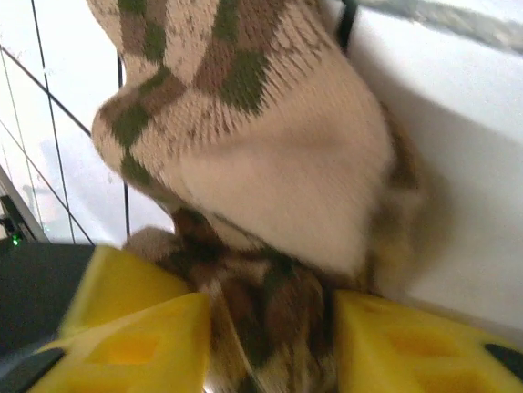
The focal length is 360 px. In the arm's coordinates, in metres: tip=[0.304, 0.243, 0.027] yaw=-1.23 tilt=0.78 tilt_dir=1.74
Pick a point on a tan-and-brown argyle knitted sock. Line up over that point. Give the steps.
Tan-and-brown argyle knitted sock: pixel (243, 119)
Where the gripper would land: (270, 310)
Error right in the image ≈ -0.008 m
Error up in the image ≈ 0.049 m
Image right, in the arm's axes = (cos(yaw), sin(yaw)) = (cos(-1.23), sin(-1.23)) = (0.334, -0.942)
Image up, in the arm's axes = (-sin(yaw), cos(yaw)) = (0.942, 0.334)
Move = error right × image right + error up × image up = -0.008 × (0.334, -0.942) + 0.049 × (0.942, 0.334) = (0.043, 0.024) m
New position = tip + move = (0.304, 0.243) + (0.043, 0.024) = (0.347, 0.267) m
Distance to move = √(0.043² + 0.024²) = 0.049 m
Lined up already (within 0.02 m)? 0.049 ≥ 0.02, so no
